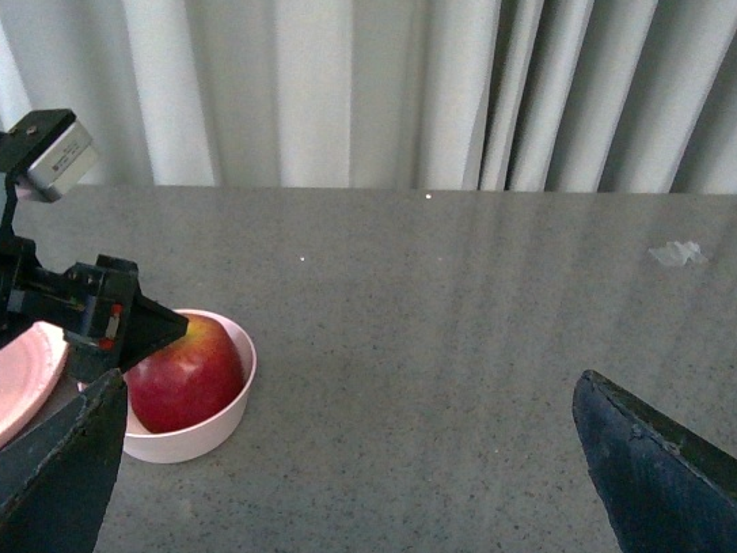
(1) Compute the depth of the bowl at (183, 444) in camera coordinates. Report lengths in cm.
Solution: 34.8
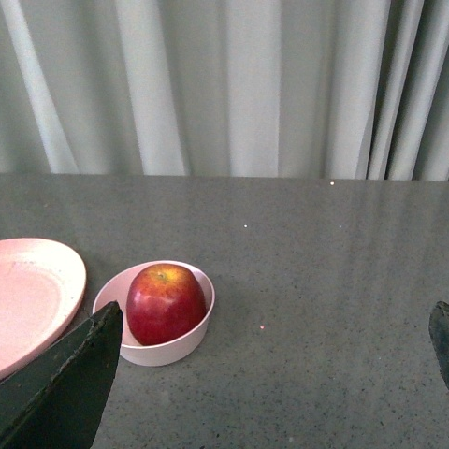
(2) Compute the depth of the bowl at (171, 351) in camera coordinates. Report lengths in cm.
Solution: 35.0
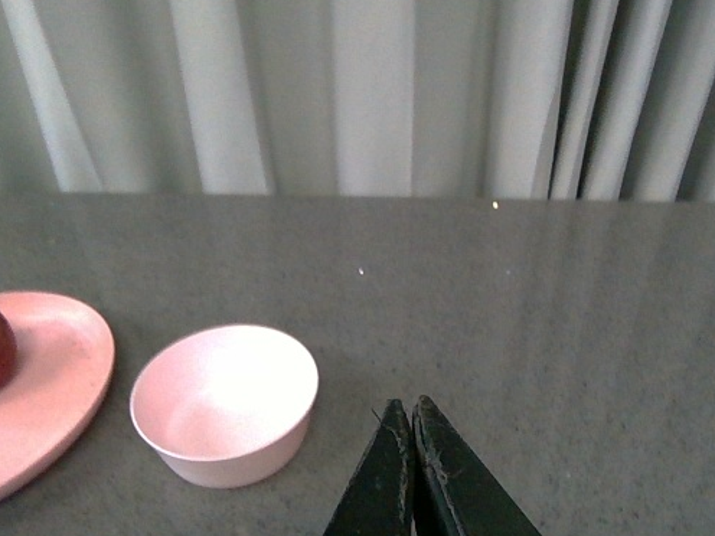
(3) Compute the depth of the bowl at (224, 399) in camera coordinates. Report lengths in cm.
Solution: 42.4
